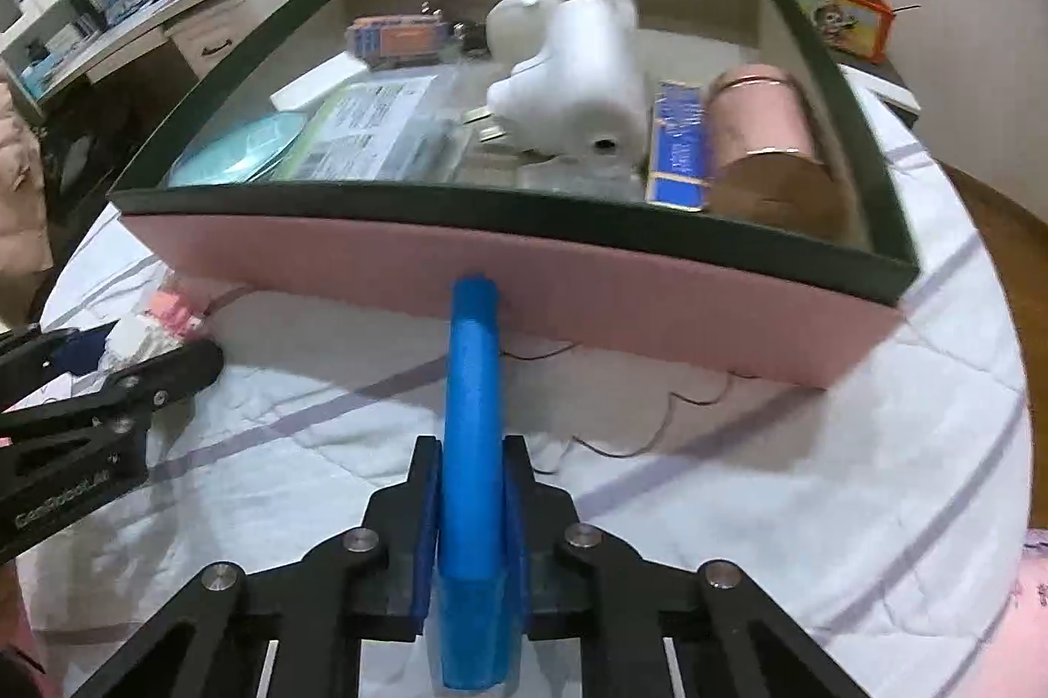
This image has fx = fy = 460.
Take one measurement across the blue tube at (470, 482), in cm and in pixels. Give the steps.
True span ≈ 1.4 cm
Endpoints: (441, 483), (504, 482)
Span in the image = √((504 − 441)² + (483 − 482)²) = 63 px
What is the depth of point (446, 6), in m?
0.249
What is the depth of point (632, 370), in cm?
12.4
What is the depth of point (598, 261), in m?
0.095
